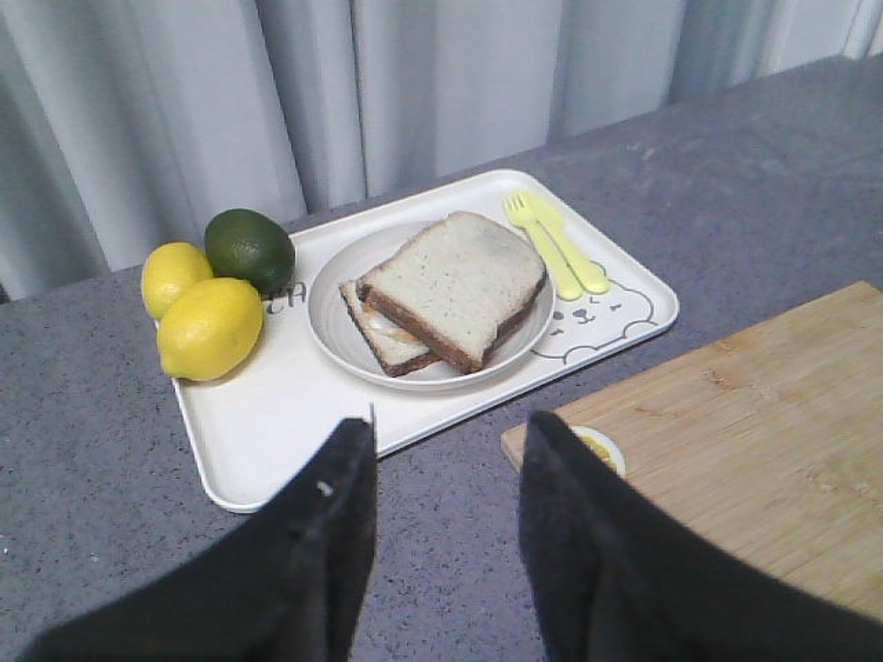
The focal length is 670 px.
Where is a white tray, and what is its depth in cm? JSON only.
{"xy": [258, 421], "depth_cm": 47.8}
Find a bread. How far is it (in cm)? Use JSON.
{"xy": [464, 282], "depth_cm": 50.7}
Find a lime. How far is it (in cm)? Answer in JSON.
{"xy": [250, 247], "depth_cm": 53.9}
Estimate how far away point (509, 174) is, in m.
0.688
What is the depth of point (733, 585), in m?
0.068
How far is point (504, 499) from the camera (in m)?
0.423
